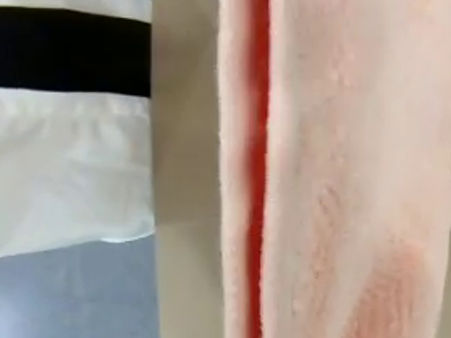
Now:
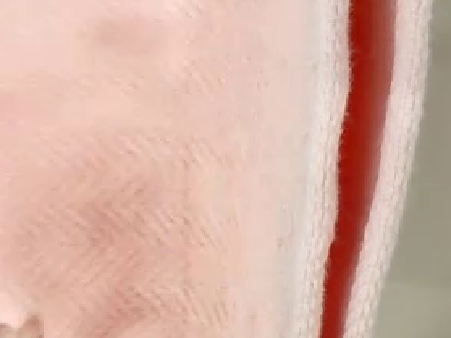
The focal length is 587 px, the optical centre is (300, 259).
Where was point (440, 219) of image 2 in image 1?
out of view
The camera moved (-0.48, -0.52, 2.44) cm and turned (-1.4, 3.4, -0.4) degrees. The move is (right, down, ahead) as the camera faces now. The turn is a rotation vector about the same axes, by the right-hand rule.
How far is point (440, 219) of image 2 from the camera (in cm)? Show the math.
Same point in image 1: out of view, so can't triangulate
Depth by eye ≈ 52.7 cm
